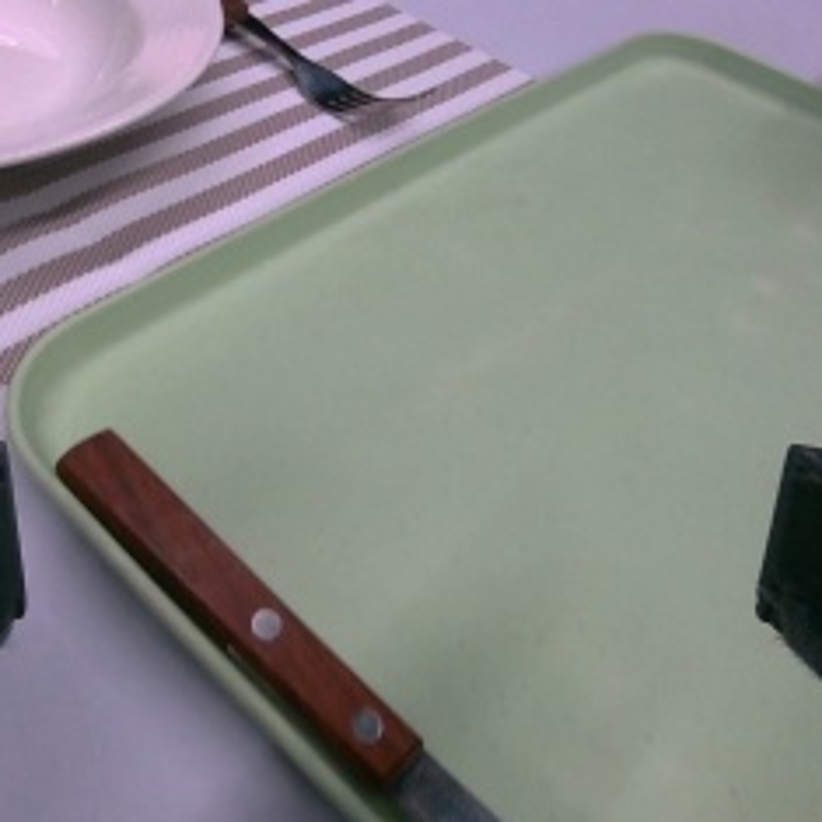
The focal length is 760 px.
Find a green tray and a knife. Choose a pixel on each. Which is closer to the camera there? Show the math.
Green tray: at (473, 386), depth: about 21.1 cm
Knife: at (169, 540), depth: about 15.8 cm
Depths: 15.8 < 21.1
Closer: knife
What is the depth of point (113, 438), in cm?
17.5
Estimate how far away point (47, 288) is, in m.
0.220
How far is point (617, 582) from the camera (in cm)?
17.6
